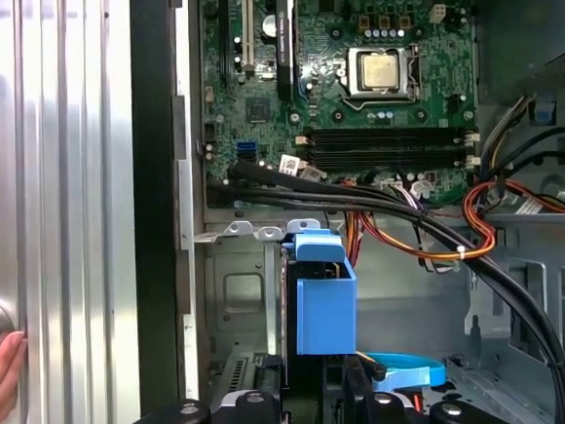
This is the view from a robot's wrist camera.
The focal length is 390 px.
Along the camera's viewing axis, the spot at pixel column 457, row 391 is 0.299m out.
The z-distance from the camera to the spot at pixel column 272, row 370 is 0.137m.
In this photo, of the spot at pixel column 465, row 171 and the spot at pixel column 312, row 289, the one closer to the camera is the spot at pixel column 312, row 289.
